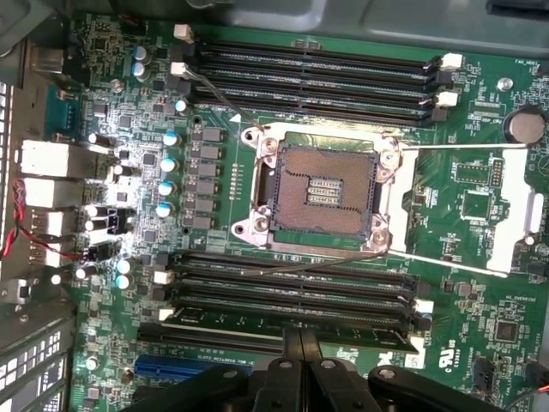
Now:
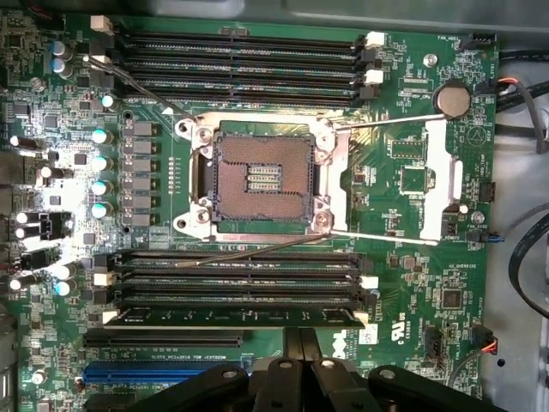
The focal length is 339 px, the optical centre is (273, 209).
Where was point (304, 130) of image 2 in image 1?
[369, 146]
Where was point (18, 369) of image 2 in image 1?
[74, 353]
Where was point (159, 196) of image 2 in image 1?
[219, 201]
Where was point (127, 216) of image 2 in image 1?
[187, 218]
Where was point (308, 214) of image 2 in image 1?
[365, 231]
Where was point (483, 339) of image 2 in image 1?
[539, 378]
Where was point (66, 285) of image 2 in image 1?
[126, 279]
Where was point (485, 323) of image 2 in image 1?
[542, 360]
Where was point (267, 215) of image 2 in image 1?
[324, 228]
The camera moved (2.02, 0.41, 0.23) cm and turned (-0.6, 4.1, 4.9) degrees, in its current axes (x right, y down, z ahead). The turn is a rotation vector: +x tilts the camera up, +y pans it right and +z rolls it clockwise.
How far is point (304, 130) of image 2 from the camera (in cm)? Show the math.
In image 1: (369, 146)
Lens distortion: small
With the camera's turn undone = (369, 146) rotated by (0.6, -4.1, -4.9) degrees = (338, 137)
Disparity in x = 338 - 304 = 34 px
Pixels from centre = 338 - 273 = 65 px
Depth = (focal length * move right - pixels from centre * move ahead) / disparity = (339 * 2.02 - 65 * 0.23) / 34 = (684.78 - 14.95) / 34 = 669.83 / 34 = 19.7 cm
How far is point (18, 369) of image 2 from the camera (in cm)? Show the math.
In image 1: (74, 353)
Lens distortion: small
With the camera's turn undone = (74, 353) rotated by (0.6, -4.1, -4.9) degrees = (55, 373)
Disparity in x = 55 - 18 = 37 px
Pixels from centre = 55 - 273 = -218 px
Depth = (focal length * move right - pixels from centre * move ahead) / disparity = (339 * 2.02 - (-218) * 0.23) / 37 = (684.78 - (-50.14)) / 37 = 734.92 / 37 = 19.9 cm
